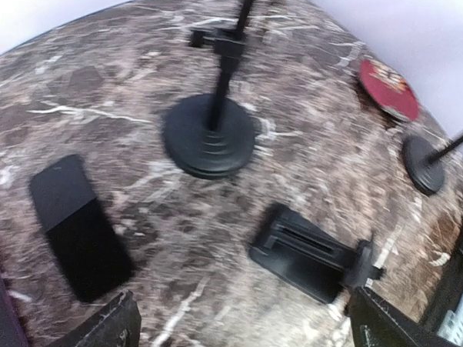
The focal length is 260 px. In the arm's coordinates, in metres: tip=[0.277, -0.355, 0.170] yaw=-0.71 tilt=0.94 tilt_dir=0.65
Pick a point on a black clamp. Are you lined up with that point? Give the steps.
Black clamp: at (291, 247)
Going straight down, the gripper lands at: (201, 302)
Gap right in the picture ≈ 0.084 m
Gap up in the picture ≈ 0.053 m
Picture right, in the arm's axes = (cos(yaw), sin(yaw)) = (cos(-0.71), sin(-0.71)) = (0.758, -0.652)
Picture up, in the arm's axes = (-sin(yaw), cos(yaw)) = (0.652, 0.758)
Move = gap right × picture right + gap up × picture up = 0.084 × (0.758, -0.652) + 0.053 × (0.652, 0.758) = (0.098, -0.015) m
Goal = tip + move = (0.277, -0.355) + (0.098, -0.015) = (0.375, -0.370) m
Length of the move = √(0.098² + (-0.015)²) = 0.099 m
Lined up (within 0.02 m)? 0.099 ≥ 0.02, so no
